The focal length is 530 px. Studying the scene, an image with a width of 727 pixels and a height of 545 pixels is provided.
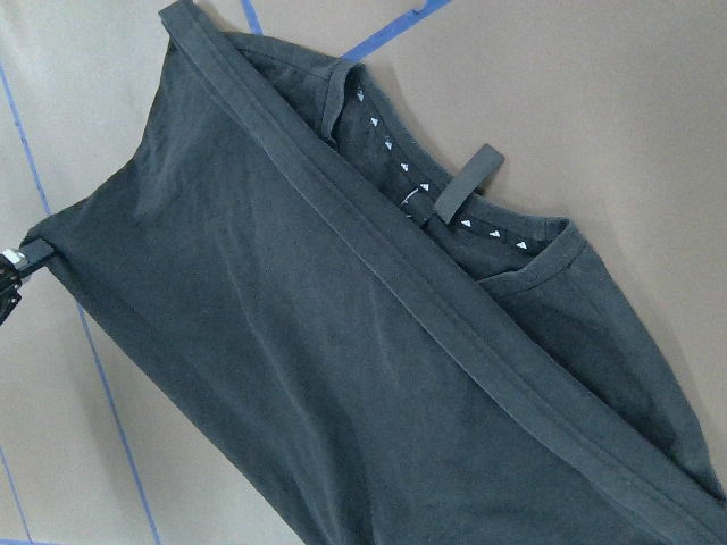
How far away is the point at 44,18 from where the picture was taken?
0.57 metres

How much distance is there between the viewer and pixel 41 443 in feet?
2.46

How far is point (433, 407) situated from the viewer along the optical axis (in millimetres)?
367

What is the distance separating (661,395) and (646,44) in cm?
19.1

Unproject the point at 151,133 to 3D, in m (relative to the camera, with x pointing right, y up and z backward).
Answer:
(-0.199, 0.128, -0.490)

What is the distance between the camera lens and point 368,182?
362 millimetres

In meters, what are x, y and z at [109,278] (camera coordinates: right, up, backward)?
(-0.256, -0.008, -0.527)

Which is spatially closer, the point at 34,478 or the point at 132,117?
the point at 132,117

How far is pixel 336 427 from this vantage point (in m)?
0.42

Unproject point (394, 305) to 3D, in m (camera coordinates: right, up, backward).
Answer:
(0.021, -0.025, -0.370)

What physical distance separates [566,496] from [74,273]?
50.2cm

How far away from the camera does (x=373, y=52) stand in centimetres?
35.5

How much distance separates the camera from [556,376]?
31.3 centimetres

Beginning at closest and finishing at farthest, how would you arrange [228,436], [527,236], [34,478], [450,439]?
[527,236] < [450,439] < [228,436] < [34,478]

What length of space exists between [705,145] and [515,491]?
9.30 inches

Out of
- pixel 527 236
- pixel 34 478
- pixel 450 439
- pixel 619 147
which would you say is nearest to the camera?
pixel 619 147

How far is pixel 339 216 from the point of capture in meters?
0.37

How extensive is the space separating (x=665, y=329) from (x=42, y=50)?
660 millimetres

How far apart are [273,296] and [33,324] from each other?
1.498 feet

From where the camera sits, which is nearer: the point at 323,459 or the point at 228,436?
the point at 323,459

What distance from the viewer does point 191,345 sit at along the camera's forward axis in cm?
49.3

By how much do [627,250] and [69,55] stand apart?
1.864ft
